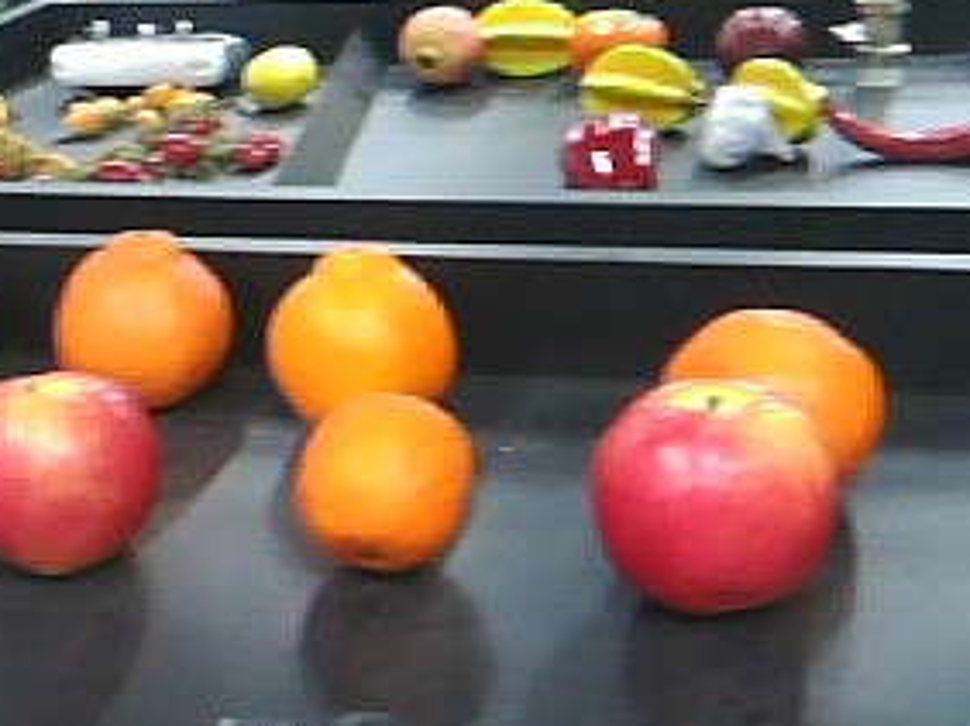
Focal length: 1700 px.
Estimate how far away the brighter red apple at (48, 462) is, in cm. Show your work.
Physical size: about 8.9 cm
Opposite edges: (48, 373), (48, 572)
Apparent size = 572 - 373 = 199 px
Distance from the camera = focal length * physical size / apparent size = 1700 * 8.9 / 199 = 76.0 cm
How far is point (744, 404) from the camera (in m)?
0.680
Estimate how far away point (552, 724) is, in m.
0.628
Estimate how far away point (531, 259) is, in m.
0.929
